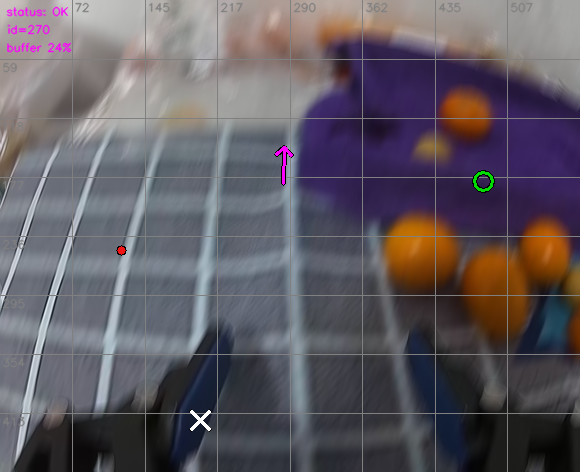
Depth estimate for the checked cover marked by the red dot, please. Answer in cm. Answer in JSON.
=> {"result_cm": 15.6}
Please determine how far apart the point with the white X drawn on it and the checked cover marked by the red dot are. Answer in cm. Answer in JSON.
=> {"result_cm": 11.0}
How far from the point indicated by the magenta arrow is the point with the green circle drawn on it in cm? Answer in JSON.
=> {"result_cm": 11.9}
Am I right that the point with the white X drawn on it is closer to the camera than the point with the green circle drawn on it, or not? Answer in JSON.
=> {"result": true}
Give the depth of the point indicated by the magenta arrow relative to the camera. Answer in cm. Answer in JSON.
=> {"result_cm": 20.2}
